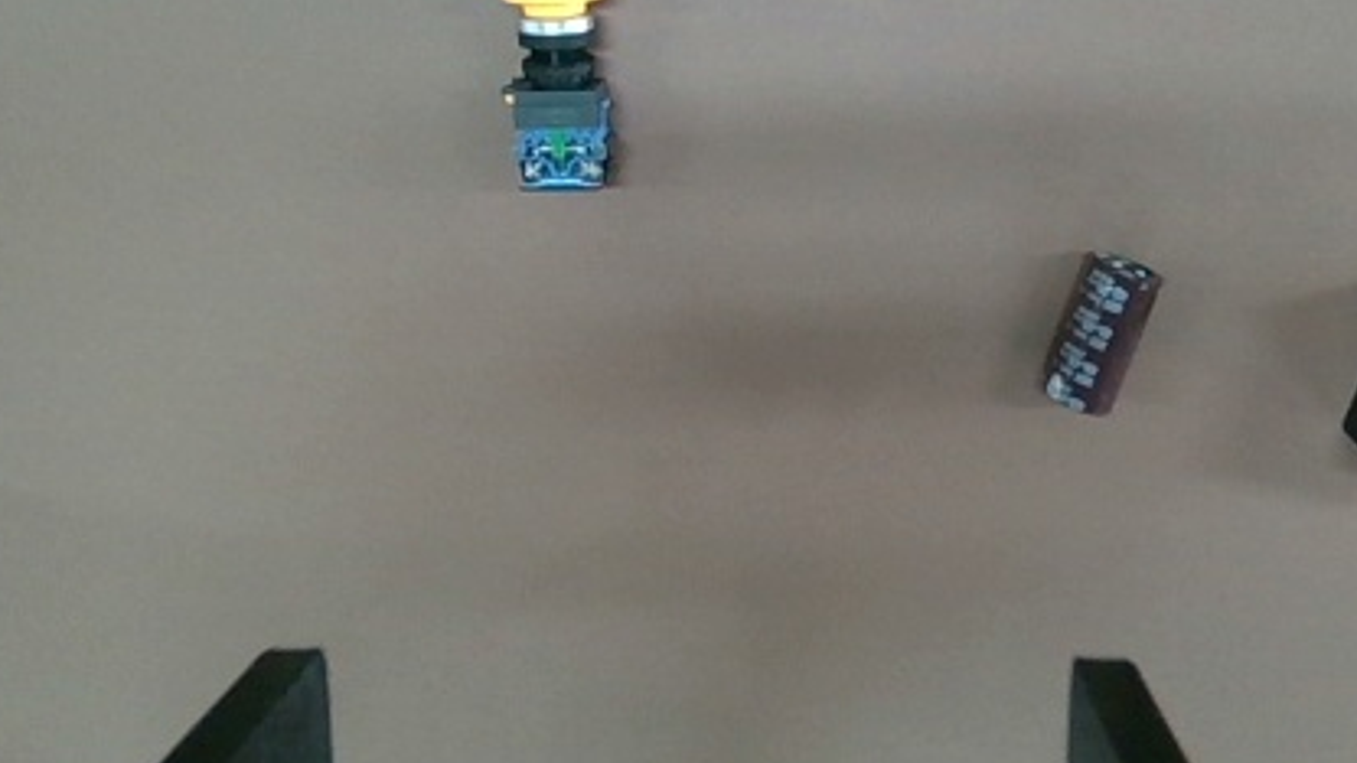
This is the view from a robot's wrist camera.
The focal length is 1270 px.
The small dark cylinder is approximately 3.3 centimetres in width.
Lengthwise, the small dark cylinder comes in at around 6.5 centimetres.
A straight line from the yellow-capped button at pixel column 562, row 79 to the small dark cylinder at pixel column 1104, row 327 would be 23.4 centimetres long.
Relative to the camera, the yellow-capped button sits at a depth of 48.3 centimetres.
